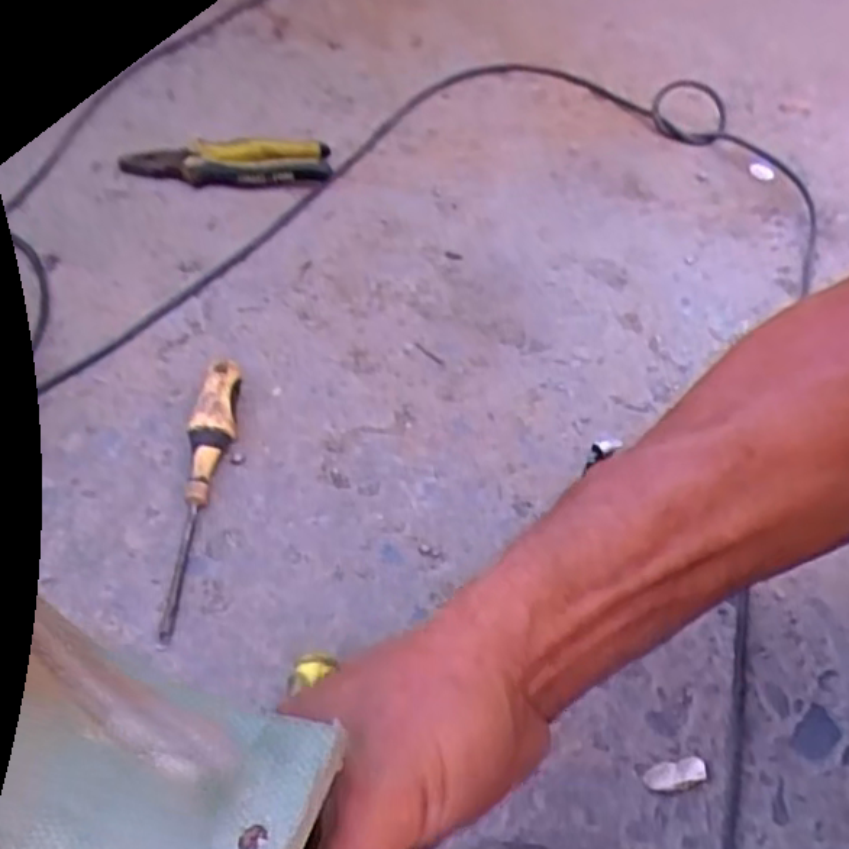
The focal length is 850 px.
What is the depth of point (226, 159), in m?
0.794
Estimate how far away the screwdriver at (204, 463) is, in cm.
57.8
